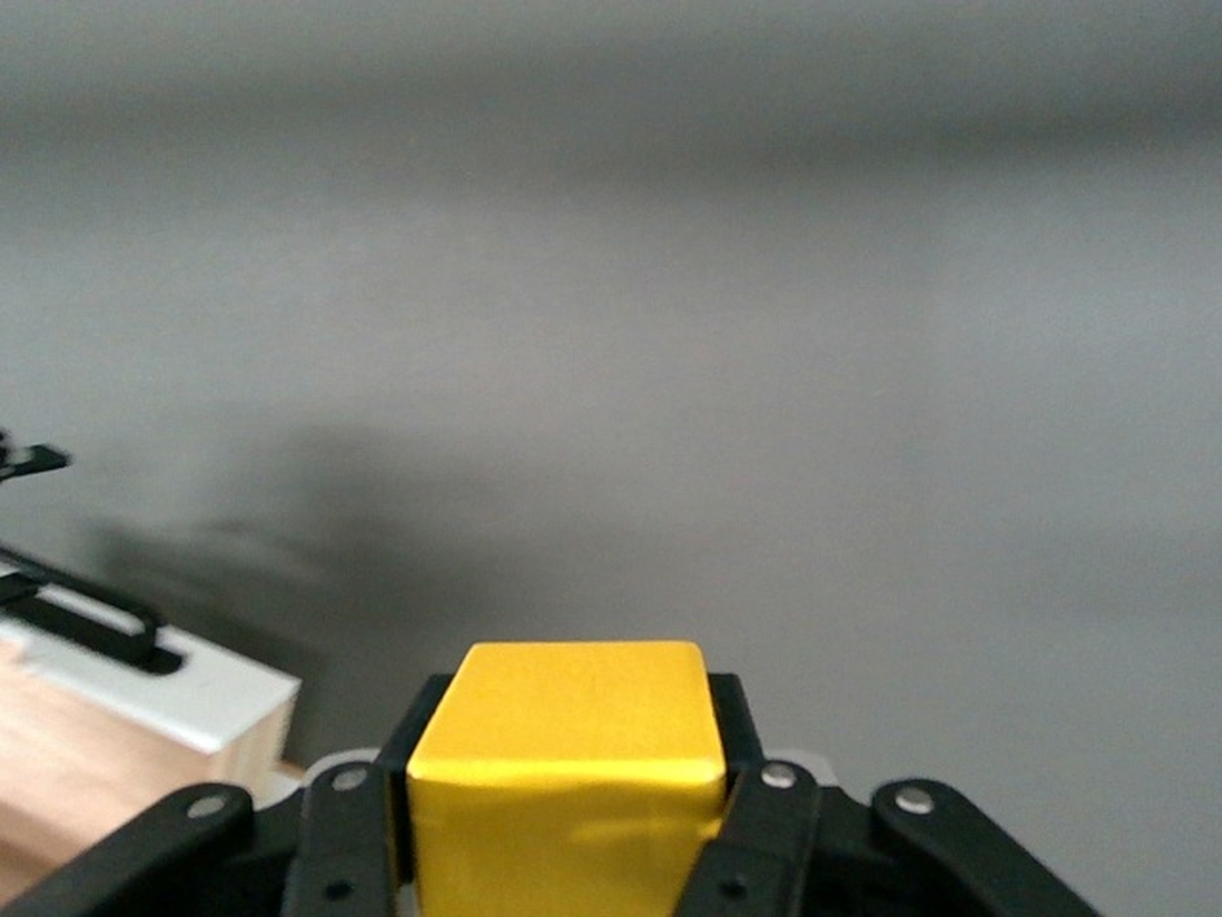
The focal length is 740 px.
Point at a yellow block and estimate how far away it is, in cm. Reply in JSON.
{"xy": [569, 757], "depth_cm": 11.0}
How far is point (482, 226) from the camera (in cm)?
51.2
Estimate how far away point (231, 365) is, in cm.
56.9
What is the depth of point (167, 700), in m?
0.461
